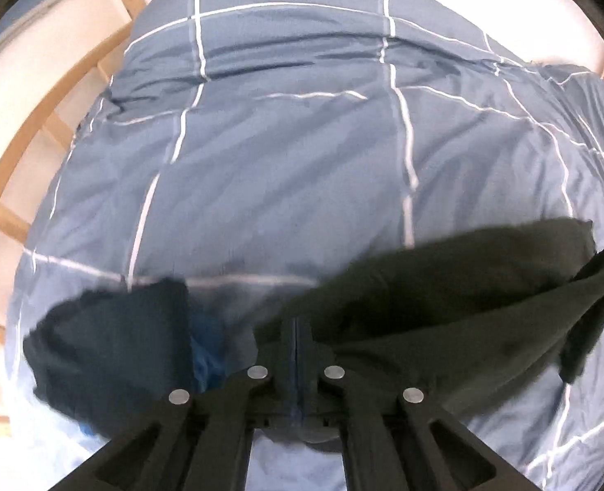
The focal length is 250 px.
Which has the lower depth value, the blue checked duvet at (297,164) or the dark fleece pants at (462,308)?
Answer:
the dark fleece pants
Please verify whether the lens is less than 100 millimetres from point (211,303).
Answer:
nope
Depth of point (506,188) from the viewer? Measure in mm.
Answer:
228 millimetres
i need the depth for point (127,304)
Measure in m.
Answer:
0.157 metres
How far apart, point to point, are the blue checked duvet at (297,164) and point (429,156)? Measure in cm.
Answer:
16.0 centimetres
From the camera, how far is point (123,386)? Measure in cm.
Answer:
13.7 centimetres
